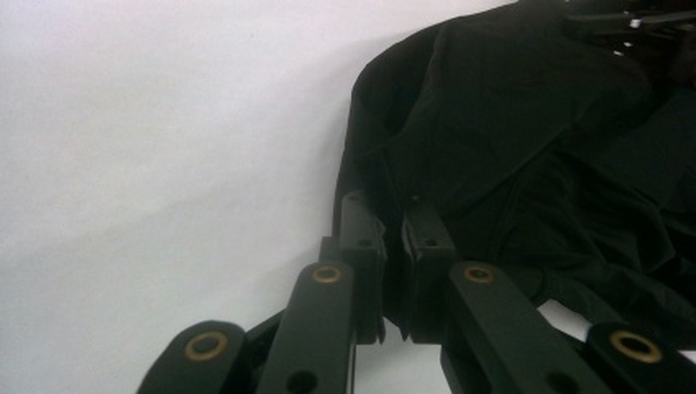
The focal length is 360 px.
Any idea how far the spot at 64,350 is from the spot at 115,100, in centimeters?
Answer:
8.0 cm
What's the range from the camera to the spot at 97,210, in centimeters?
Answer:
10.9 cm
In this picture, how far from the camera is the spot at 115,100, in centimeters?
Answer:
12.3 cm
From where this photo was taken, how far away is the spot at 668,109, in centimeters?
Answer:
20.8 cm
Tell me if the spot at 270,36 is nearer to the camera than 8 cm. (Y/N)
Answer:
N
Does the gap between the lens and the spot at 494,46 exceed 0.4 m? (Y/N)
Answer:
N
